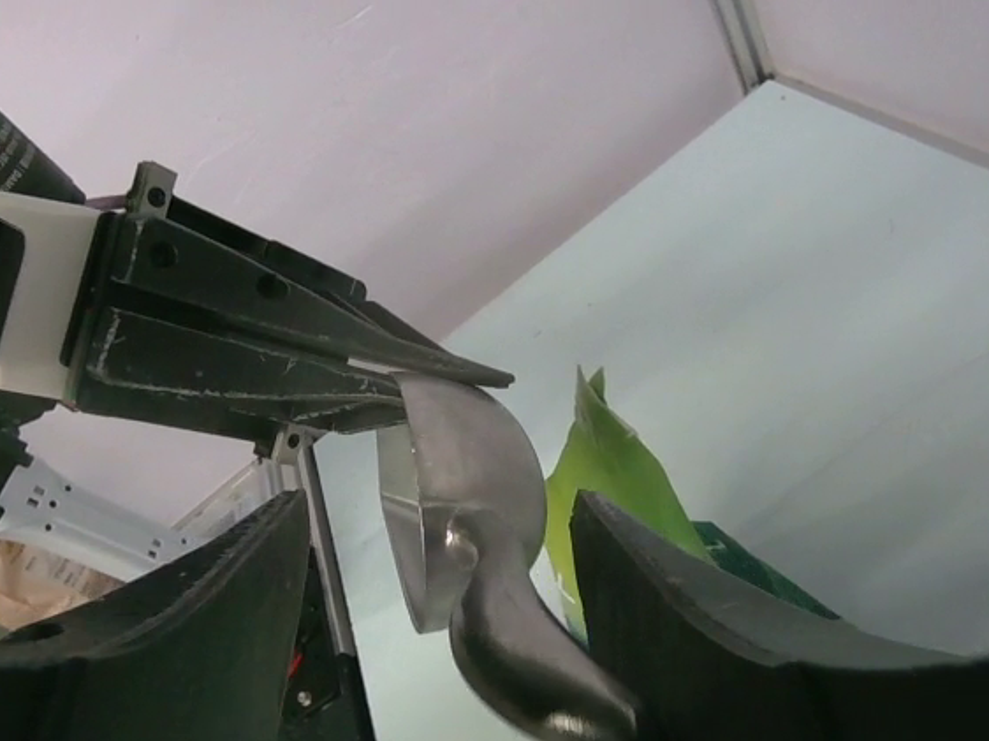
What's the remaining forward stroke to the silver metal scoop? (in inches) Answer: 1.3 inches
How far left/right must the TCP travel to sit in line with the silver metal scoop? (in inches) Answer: 0.2 inches right
